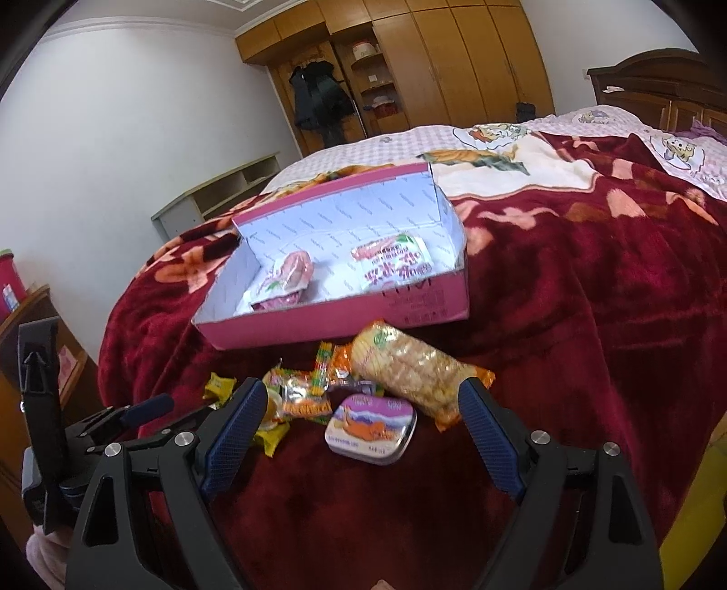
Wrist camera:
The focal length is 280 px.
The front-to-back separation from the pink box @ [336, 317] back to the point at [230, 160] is 1.752 m.
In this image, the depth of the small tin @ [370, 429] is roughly 0.168 m.
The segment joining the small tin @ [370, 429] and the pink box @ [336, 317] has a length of 0.094 m.
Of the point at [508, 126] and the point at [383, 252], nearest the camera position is the point at [383, 252].
